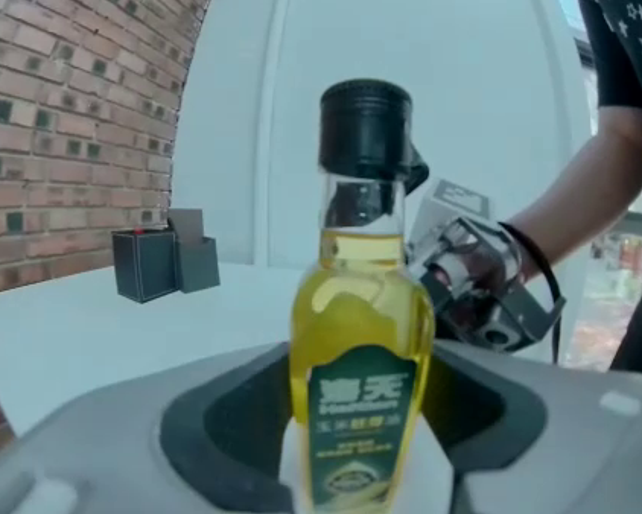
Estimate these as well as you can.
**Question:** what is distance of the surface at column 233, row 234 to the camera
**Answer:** 0.693 metres

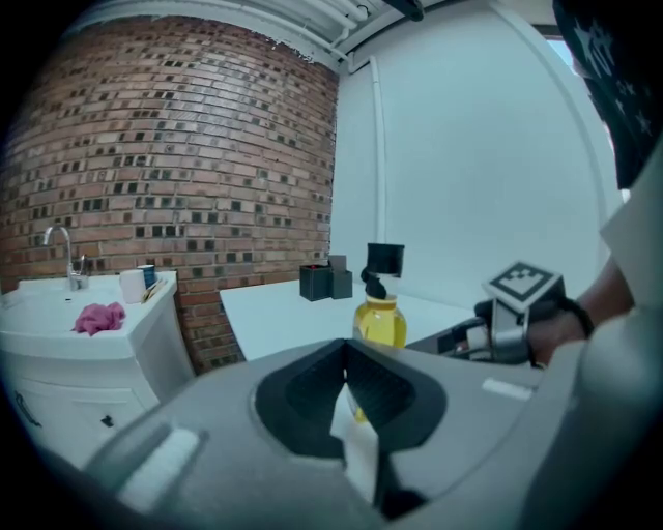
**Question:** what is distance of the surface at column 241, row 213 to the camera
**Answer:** 0.639 metres

